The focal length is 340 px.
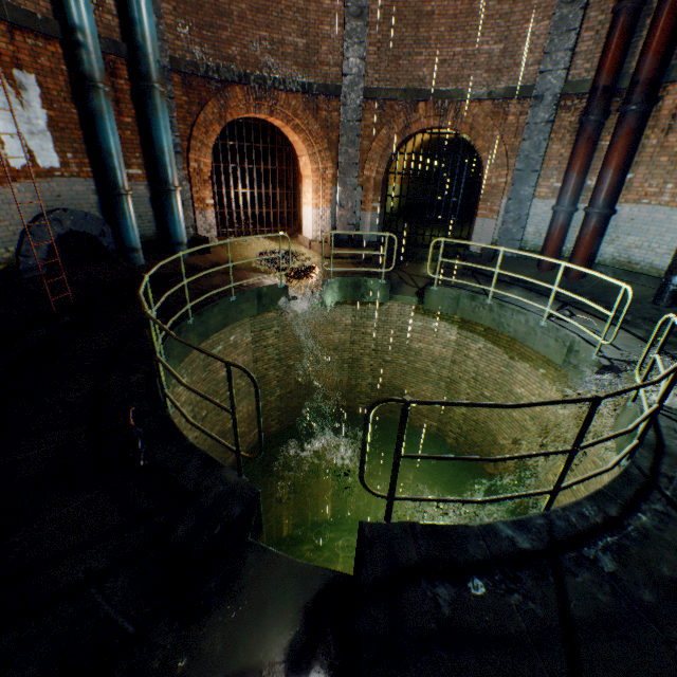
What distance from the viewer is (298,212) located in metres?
14.3

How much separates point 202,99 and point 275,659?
11374 millimetres

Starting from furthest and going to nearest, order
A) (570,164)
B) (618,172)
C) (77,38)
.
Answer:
(570,164) → (618,172) → (77,38)

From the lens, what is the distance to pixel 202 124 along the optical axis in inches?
360

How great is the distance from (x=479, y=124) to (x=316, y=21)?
5453 millimetres

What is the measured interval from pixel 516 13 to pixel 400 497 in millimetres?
12302

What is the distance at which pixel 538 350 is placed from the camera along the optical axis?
7.33 metres

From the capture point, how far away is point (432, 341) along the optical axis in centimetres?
998

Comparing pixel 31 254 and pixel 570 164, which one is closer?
pixel 31 254

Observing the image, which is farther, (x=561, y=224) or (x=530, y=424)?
(x=561, y=224)

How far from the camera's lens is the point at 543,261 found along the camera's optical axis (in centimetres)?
973

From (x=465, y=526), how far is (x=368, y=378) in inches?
330

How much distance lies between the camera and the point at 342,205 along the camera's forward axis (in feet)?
38.1

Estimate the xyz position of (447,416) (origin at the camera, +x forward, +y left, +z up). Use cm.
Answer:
(1053, -341, -242)

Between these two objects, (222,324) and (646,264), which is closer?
(222,324)

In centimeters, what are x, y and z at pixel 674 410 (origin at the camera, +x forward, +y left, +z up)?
(454, -451, -97)

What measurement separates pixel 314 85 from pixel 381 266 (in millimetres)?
5659

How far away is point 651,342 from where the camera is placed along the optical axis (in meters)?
4.50

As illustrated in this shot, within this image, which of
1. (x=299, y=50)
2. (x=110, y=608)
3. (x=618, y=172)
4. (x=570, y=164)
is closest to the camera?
(x=110, y=608)

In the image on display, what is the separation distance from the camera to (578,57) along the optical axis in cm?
847

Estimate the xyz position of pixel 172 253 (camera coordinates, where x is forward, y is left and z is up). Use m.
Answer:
(9.38, 4.58, 2.36)

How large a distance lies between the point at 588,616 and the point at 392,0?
43.9 feet

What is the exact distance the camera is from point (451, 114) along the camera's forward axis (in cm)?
1021
